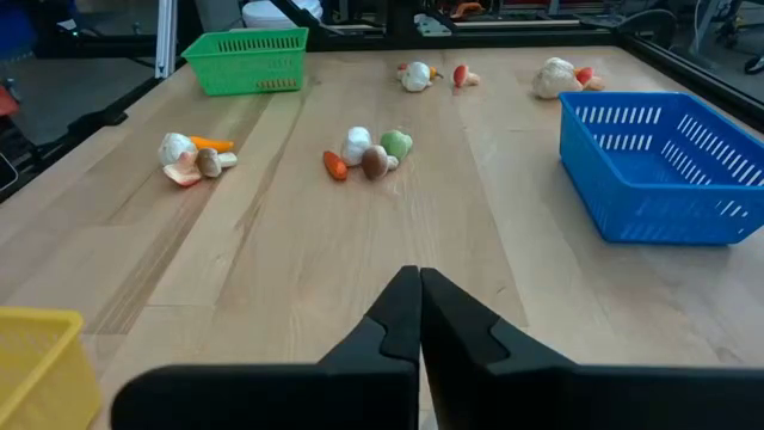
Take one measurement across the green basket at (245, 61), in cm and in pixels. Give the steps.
Actual span ≈ 14.0 cm
Edges: (191, 65), (303, 58)
Span in the image = √((303 − 191)² + (65 − 58)²) = 112 px
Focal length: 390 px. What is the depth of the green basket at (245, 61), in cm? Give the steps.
Distance = focal length × actual span ÷ span in the image = 390 × 14.0 ÷ 112 = 48.8 cm
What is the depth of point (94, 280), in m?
0.26
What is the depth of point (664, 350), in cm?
20.8
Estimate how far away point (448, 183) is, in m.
0.34
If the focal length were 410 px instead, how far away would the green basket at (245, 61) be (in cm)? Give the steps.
Distance = focal length × actual span ÷ span in the image = 410 × 14.0 ÷ 112 = 51.2 cm
